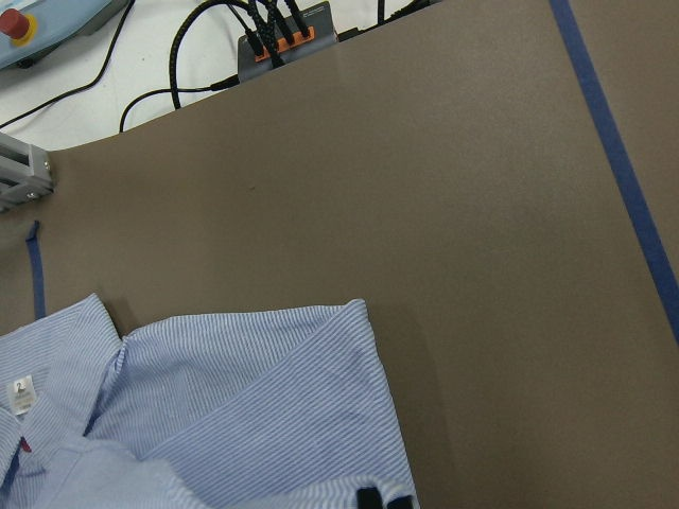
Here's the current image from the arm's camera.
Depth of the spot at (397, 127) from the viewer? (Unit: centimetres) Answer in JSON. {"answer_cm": 31.1}
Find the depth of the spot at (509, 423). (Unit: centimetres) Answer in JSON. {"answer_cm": 26.1}
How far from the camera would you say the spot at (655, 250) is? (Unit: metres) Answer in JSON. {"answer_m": 0.257}
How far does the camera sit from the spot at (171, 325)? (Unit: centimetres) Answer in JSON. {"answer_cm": 32.6}
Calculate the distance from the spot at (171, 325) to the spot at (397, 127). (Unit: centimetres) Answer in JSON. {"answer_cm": 19.6}
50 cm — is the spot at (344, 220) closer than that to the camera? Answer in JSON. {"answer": true}
